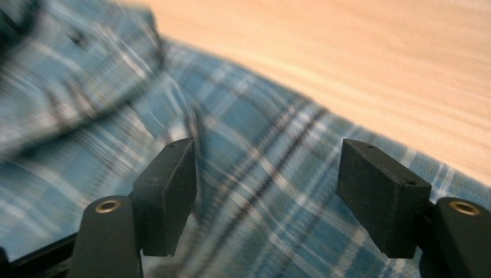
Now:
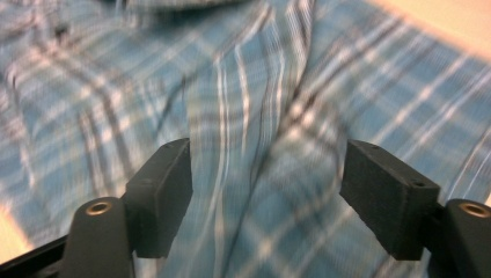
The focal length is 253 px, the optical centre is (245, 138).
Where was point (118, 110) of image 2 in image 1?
out of view
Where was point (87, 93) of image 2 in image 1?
out of view
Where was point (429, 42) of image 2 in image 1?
[357, 135]
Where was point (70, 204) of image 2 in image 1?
out of view
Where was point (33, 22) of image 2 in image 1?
out of view
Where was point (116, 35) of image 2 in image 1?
out of view
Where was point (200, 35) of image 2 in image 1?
[71, 159]
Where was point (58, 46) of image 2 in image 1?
out of view
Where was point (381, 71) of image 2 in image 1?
[301, 198]
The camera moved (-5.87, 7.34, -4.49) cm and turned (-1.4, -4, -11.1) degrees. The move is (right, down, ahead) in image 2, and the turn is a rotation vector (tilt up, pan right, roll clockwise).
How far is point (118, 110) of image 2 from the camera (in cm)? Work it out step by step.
In image 1: out of view, so can't triangulate
Depth by eye ≈ 17.1 cm
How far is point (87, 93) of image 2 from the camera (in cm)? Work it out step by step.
In image 1: out of view, so can't triangulate
Depth by eye ≈ 19.0 cm
